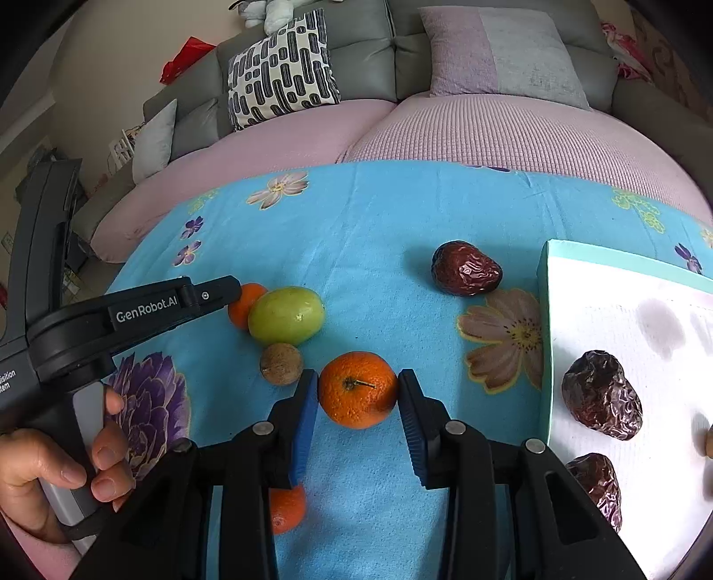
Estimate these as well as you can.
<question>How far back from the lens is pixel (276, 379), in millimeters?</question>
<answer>approximately 148 mm</answer>
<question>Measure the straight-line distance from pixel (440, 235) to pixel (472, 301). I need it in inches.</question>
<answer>approximately 2.6 in</answer>
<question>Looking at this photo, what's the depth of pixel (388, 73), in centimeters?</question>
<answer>approximately 61.9 cm</answer>
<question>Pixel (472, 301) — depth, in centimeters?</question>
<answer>approximately 16.1 cm</answer>
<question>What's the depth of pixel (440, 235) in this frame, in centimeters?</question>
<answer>approximately 19.9 cm</answer>
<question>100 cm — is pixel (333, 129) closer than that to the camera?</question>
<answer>yes</answer>
